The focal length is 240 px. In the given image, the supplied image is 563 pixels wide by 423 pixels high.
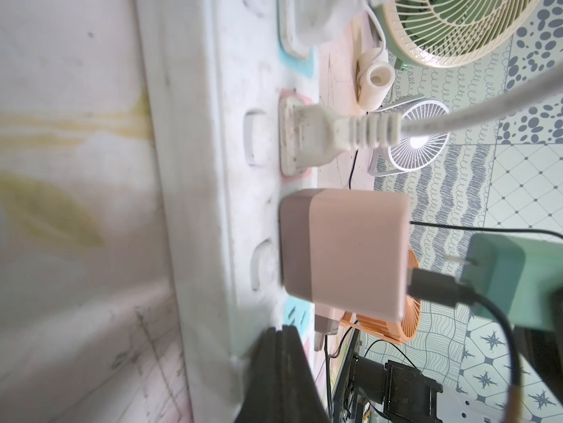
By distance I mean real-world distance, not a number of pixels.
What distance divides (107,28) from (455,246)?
800 mm

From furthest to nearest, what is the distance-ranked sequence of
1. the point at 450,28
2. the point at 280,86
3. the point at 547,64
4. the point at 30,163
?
the point at 547,64 > the point at 450,28 > the point at 280,86 > the point at 30,163

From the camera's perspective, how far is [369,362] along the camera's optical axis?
1.595 feet

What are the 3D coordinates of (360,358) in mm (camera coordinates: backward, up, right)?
(-495, -284, 164)

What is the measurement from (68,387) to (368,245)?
9.6 cm

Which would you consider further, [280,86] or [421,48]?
[421,48]

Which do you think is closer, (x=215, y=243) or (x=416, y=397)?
(x=215, y=243)

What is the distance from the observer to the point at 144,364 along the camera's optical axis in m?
0.084

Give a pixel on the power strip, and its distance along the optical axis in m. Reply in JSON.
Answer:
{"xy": [196, 183], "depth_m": 0.068}

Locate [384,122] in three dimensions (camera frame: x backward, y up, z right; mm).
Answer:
(-77, 27, 34)

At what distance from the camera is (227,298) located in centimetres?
7.5

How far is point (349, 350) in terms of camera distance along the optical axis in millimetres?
497

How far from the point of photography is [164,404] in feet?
0.307

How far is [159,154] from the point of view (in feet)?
0.236

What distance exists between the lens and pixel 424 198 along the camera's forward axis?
2.196 ft

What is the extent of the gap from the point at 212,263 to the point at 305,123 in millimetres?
56

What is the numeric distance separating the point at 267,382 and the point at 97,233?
6.1 cm

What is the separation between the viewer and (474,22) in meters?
0.340
